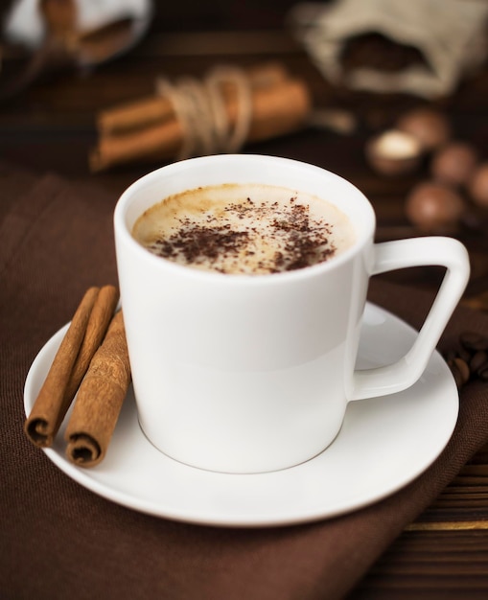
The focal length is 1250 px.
> How distant is the white ceramic cup seen at <261, 327> from the white saucer seen at <300, 488> (cm)?
They're about 5.5 cm apart.
> How far back from the lens is the white ceramic cup (cm)?
37.1 cm, roughly.
> From the camera, how far is the white saucer (cm)?
39.0 cm.
> Checking: how far is point <463, 432> from my camera right now (cm)?
The camera is 42.2 cm from point <463, 432>.
> How far does point <282, 371> sit from point <463, 432> (cm)?
Approximately 7.7 cm.
> What's the z-distance of point <282, 371> from the camera (cm)?
38.2 cm from the camera.
